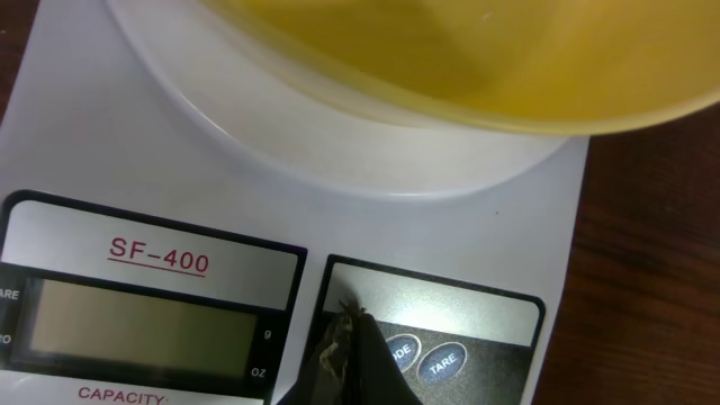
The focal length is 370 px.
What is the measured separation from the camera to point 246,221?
0.091 metres

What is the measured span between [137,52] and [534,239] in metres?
0.114

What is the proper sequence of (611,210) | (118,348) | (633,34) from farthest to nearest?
(611,210)
(118,348)
(633,34)

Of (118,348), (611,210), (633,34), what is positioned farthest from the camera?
(611,210)

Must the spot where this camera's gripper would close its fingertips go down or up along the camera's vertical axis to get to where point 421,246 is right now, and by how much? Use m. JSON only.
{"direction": "up", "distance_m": 0.022}

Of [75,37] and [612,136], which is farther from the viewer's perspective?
[612,136]

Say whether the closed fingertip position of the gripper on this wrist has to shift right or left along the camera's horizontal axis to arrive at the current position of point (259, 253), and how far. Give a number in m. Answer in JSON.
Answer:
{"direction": "left", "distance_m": 0.025}

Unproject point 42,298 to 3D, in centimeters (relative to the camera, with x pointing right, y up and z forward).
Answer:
(-7.4, -2.2, 8.4)

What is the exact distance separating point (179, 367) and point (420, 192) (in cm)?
7.5

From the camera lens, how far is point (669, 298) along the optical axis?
0.148 meters

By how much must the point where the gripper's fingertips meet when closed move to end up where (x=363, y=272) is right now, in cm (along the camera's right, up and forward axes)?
(0.2, 1.5, 0.3)

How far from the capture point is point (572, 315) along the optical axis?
137 millimetres

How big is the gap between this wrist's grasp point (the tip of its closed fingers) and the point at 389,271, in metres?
0.018

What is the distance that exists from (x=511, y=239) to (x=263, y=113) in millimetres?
77

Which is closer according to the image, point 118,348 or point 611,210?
point 118,348

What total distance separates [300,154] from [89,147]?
50 mm

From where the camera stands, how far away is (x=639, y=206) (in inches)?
5.77

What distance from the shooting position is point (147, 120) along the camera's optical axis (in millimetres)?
86

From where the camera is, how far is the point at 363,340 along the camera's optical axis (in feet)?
0.248

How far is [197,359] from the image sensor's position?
92 mm

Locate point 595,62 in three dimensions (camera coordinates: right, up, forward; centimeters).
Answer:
(4.6, 2.8, 7.1)

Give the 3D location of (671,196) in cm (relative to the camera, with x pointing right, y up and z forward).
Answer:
(12.9, 0.3, 15.1)

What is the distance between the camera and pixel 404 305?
10.1cm

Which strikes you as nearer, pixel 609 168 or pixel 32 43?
pixel 32 43

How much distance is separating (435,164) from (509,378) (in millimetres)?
71

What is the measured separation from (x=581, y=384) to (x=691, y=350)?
55 millimetres

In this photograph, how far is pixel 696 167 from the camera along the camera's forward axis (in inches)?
6.07
